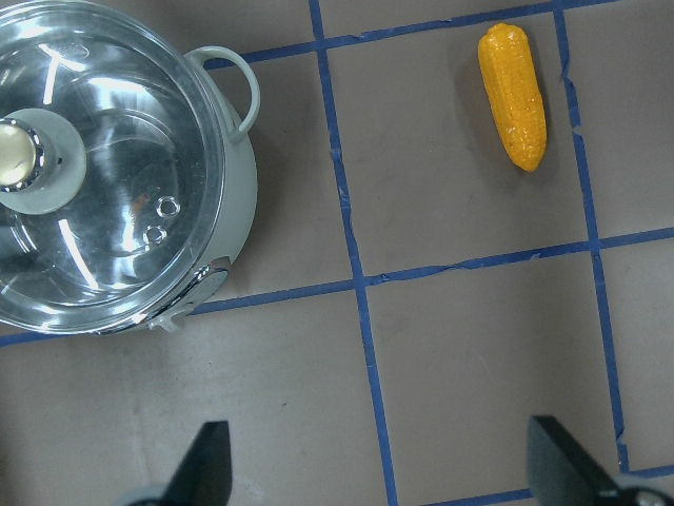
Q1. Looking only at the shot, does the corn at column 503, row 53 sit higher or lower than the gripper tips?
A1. Higher

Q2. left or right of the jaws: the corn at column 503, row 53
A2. Right

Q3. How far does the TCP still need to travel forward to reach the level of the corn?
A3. ~29.9 centimeters

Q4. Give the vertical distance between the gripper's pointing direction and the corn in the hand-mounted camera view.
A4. 21.2 centimeters up

